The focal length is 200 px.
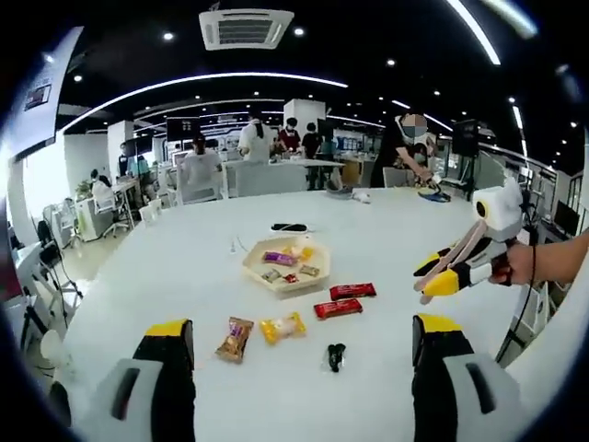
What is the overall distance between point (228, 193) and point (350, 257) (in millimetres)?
1687

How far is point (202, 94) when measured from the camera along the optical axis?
12.596 ft

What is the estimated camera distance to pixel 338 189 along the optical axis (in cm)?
105.8

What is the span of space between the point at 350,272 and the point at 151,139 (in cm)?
391.4

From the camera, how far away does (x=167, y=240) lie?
1.897ft

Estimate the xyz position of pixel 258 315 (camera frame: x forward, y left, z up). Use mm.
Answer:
(327, 76, -159)

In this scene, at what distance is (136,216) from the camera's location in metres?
2.725

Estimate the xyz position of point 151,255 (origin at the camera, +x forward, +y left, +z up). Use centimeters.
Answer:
(48.4, 47.2, -8.6)

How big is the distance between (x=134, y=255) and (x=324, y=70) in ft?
15.090

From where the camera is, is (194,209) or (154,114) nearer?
(194,209)

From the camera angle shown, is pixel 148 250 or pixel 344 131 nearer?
pixel 148 250

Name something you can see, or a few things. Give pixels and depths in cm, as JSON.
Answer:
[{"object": "round white bench", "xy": [166, 267], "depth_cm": 43.7}, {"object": "yellow wrapped snack", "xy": [281, 328], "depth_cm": 28.4}, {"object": "brown wrapped snack", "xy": [235, 338], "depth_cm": 25.2}, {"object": "shallow beige hexagonal tray", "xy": [263, 276], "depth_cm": 41.3}]

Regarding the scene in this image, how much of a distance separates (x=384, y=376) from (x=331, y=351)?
0.093 meters

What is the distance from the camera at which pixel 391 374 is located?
8.03 inches

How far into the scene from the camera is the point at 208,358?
22.8 centimetres

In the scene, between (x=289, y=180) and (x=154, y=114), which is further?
(x=154, y=114)

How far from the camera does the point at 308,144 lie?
4051mm

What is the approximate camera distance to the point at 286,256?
0.477 metres
